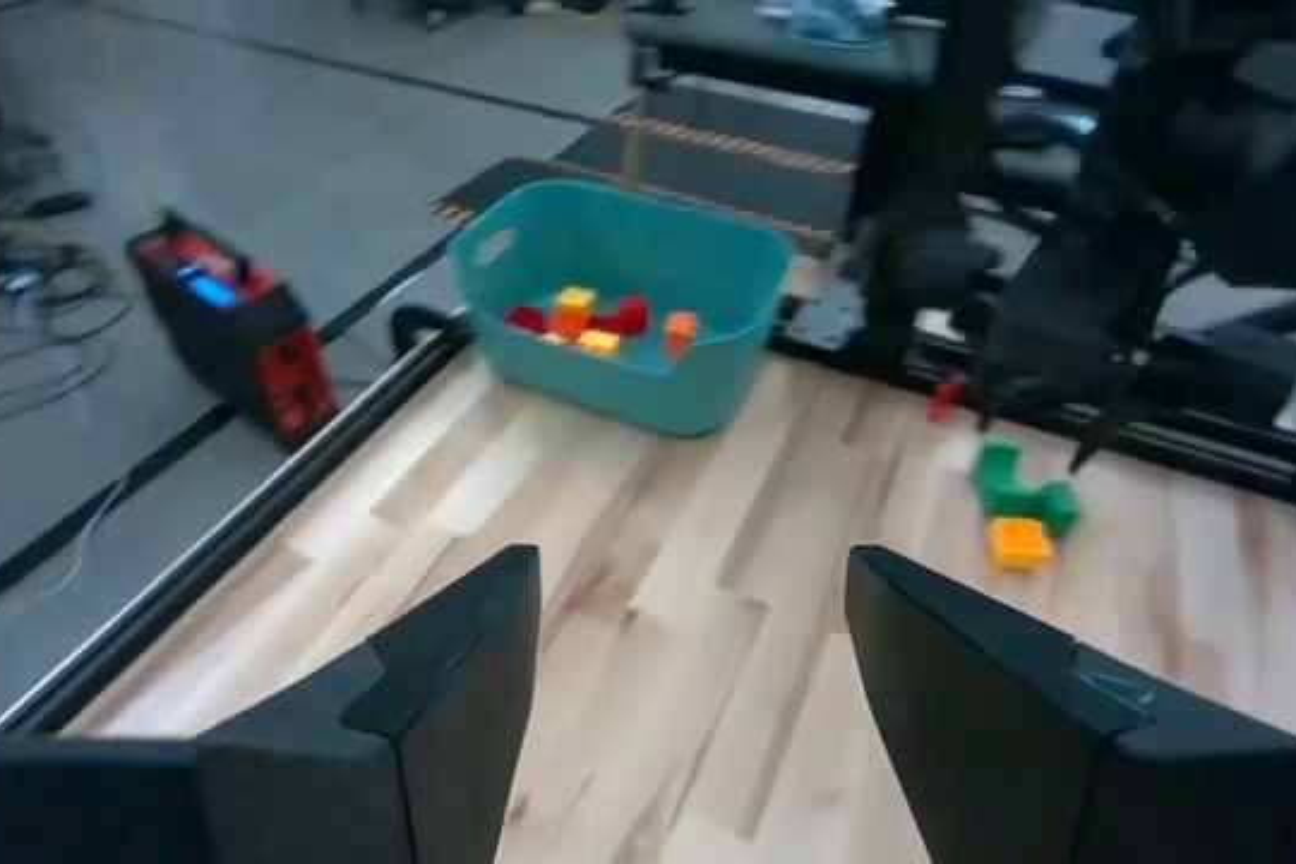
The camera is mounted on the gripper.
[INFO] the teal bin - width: 28.4 cm.
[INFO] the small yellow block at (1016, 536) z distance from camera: 57.3 cm.
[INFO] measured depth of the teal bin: 77.4 cm.
